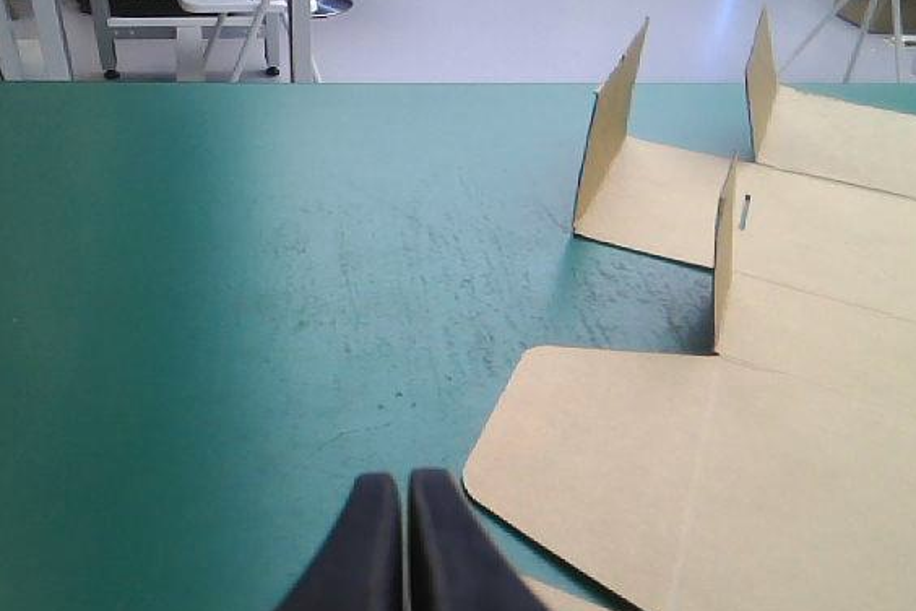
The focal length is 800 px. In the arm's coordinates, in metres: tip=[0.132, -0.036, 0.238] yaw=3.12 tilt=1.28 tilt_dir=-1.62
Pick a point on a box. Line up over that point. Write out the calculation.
Box: at (726, 491)
Where the gripper would land: below the image
Error right in the image ≈ 0.168 m
Error up in the image ≈ 0.169 m
Image right, in the arm's axes = (cos(yaw), sin(yaw)) = (cos(3.12), sin(3.12)) = (-1.000, 0.022)
Image up, in the arm's axes = (-sin(yaw), cos(yaw)) = (-0.022, -1.000)
Move = error right × image right + error up × image up = 0.168 × (-1.000, 0.022) + 0.169 × (-0.022, -1.000) = (-0.172, -0.165) m
New position = tip + move = (0.132, -0.036) + (-0.172, -0.165) = (-0.040, -0.201) m
Length of the move = √((-0.172)² + (-0.165)²) = 0.238 m
Already lined up (within 0.02 m)? 0.238 ≥ 0.02, so no
